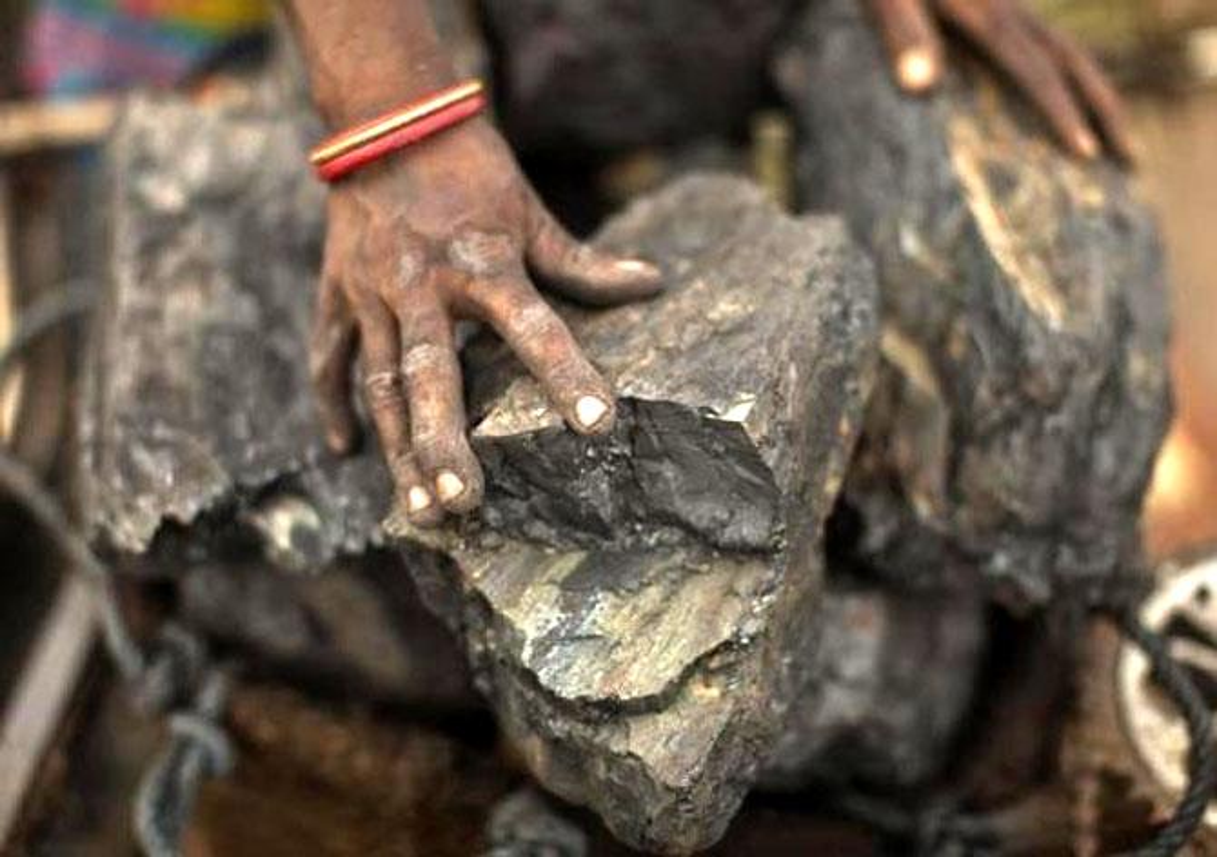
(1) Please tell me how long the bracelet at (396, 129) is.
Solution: 7.5cm
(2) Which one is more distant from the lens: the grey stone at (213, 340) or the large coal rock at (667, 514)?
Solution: The grey stone
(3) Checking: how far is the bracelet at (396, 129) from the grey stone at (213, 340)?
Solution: 17.2cm
